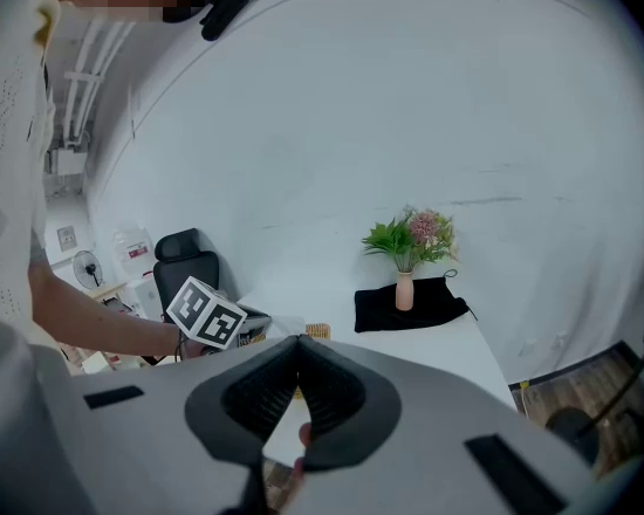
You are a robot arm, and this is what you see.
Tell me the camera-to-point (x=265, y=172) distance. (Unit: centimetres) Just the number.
64.2
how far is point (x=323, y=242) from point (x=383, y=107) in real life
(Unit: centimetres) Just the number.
51.9
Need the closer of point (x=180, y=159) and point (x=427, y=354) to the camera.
point (x=427, y=354)
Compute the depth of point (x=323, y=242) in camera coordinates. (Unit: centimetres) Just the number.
67.2
